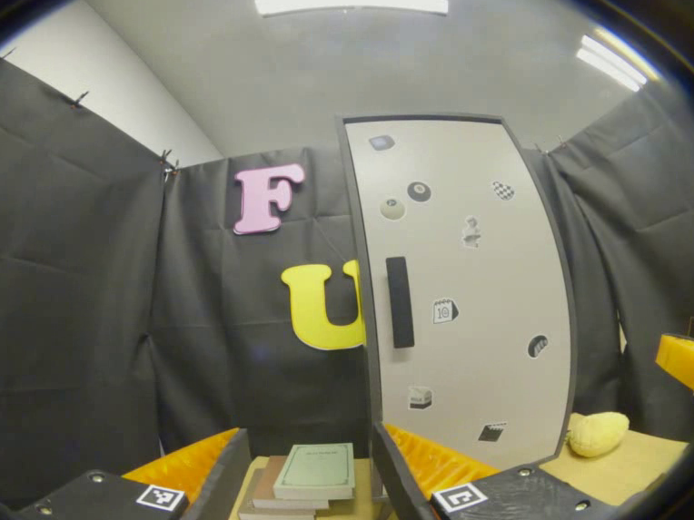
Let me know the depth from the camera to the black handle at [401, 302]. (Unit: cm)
49 centimetres
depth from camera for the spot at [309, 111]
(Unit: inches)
108 inches
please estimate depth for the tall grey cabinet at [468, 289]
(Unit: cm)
50 centimetres
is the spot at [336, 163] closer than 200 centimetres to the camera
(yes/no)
yes
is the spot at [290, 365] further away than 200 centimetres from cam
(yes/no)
no
